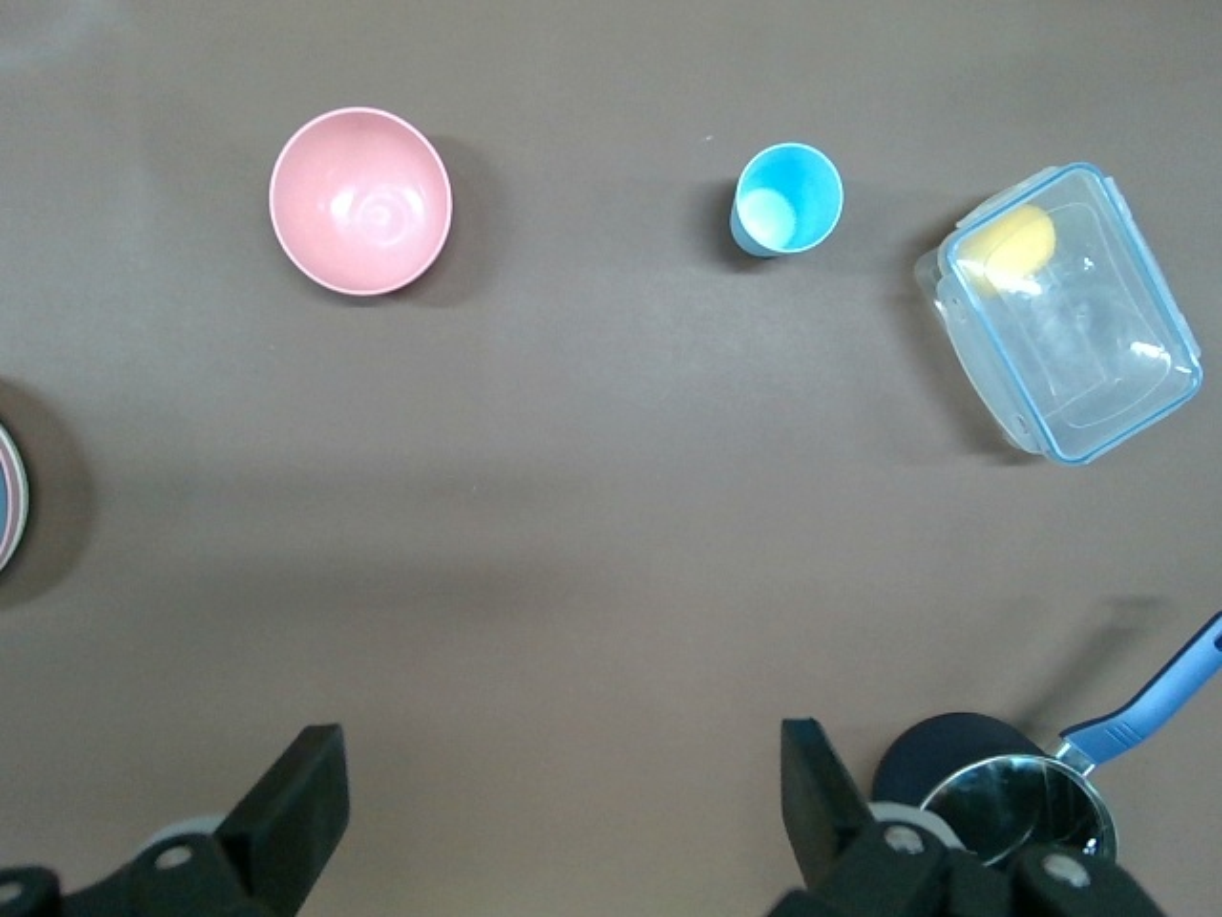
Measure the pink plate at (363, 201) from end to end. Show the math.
True span ≈ 13.3 cm
Opposite edges: (294, 135), (426, 267)
Apparent span = √((426 − 294)² + (267 − 135)²) = 187 px
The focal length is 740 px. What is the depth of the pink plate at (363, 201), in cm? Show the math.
Distance = focal length × true span / apparent span = 740 × 13.3 / 187 = 52.6 cm
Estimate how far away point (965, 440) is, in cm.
63.3
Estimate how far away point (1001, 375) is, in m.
0.555
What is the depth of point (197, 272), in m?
0.597
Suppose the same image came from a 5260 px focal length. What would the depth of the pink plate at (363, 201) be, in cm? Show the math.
Distance = focal length × true span / apparent span = 5260 × 13.3 / 187 = 374.1 cm
